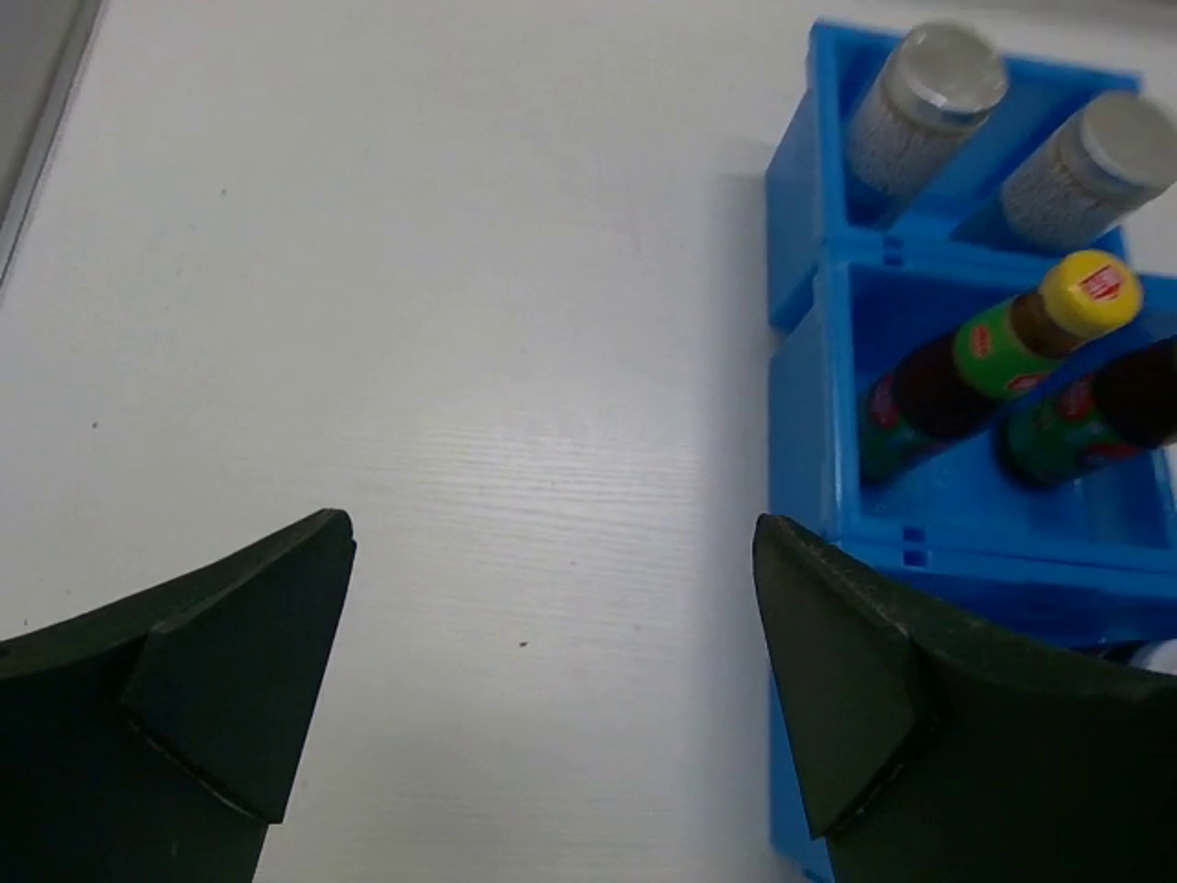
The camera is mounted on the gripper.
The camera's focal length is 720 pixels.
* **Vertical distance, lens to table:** 40.1 cm
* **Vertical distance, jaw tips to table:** 25.4 cm
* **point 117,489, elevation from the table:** 0.0 cm
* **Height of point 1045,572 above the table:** 11.2 cm
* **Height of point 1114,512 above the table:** 1.8 cm
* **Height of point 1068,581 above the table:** 11.3 cm
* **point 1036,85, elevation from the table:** 10.1 cm
